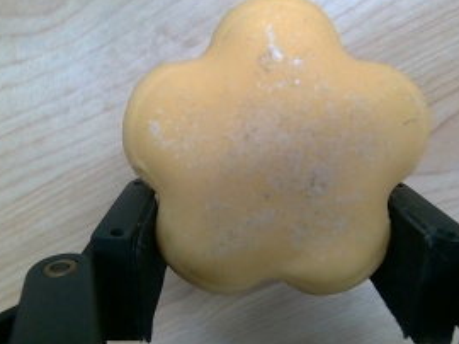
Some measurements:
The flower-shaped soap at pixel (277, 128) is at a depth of 7 cm.
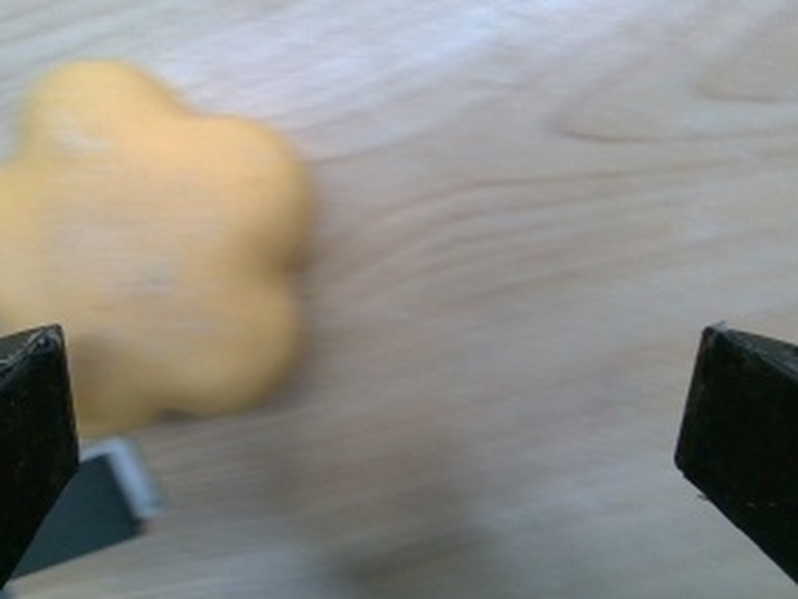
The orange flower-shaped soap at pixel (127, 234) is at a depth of 10 cm.
